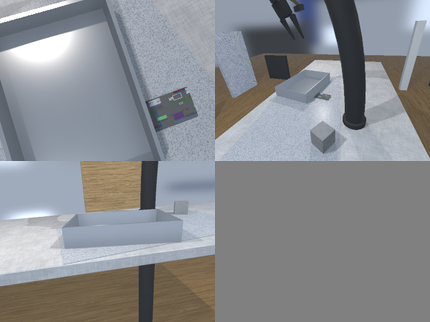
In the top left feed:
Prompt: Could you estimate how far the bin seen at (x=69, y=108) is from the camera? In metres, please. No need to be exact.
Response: 0.41 meters

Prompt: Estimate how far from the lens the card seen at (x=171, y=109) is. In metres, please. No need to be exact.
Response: 0.42 meters

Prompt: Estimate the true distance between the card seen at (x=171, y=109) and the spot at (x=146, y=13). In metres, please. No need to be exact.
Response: 0.17 meters

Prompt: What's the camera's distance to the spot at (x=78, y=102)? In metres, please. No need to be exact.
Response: 0.41 meters

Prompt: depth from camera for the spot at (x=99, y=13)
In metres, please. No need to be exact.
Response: 0.43 meters

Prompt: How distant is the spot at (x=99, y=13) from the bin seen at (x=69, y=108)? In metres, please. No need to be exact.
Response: 0.17 meters

